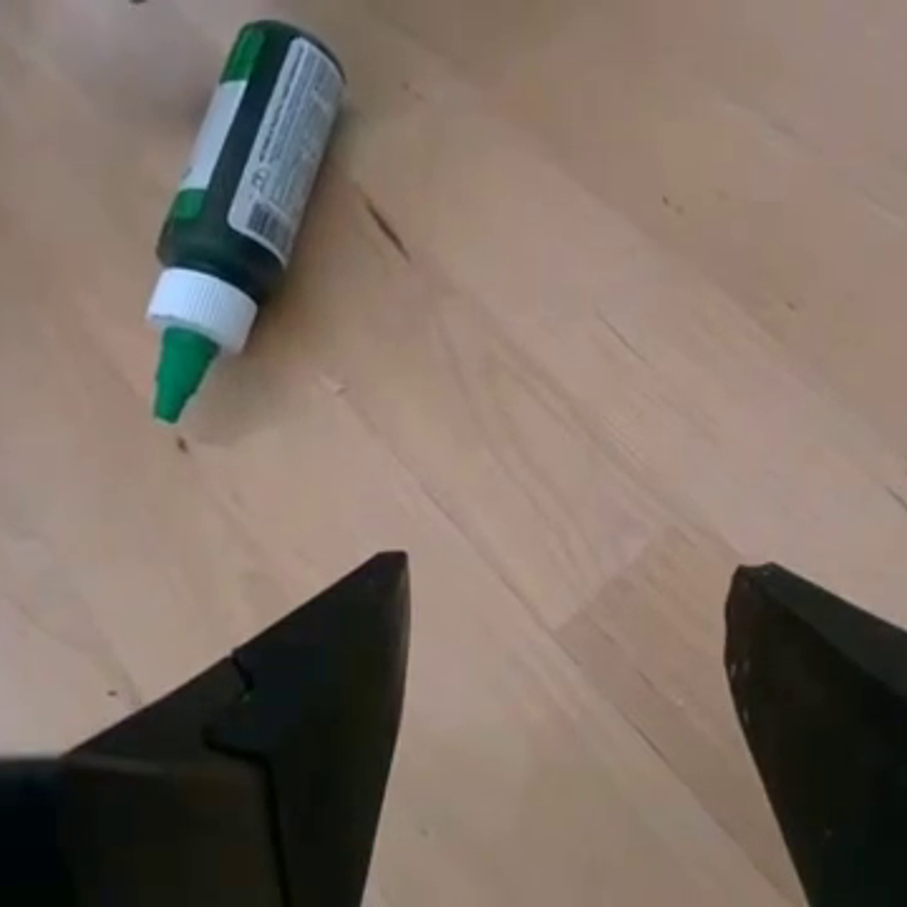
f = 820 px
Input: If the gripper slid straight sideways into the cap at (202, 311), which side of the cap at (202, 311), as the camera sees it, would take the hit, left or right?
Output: right
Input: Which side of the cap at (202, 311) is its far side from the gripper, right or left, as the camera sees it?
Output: left
